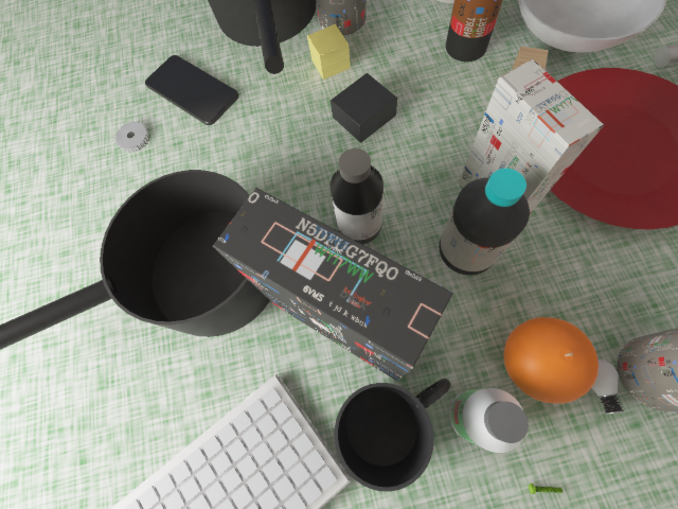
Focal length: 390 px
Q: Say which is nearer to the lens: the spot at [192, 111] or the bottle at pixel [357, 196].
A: That would be the bottle at pixel [357, 196].
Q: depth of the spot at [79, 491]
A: Roughly 41.5 centimetres.
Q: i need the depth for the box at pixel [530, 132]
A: Estimated at 33.9 centimetres.
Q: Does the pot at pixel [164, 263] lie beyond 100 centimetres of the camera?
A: no
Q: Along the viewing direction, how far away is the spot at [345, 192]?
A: Estimated at 38.5 centimetres.
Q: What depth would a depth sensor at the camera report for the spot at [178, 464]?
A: Roughly 40.0 centimetres from the viewpoint.
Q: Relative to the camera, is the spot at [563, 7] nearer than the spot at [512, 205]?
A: no
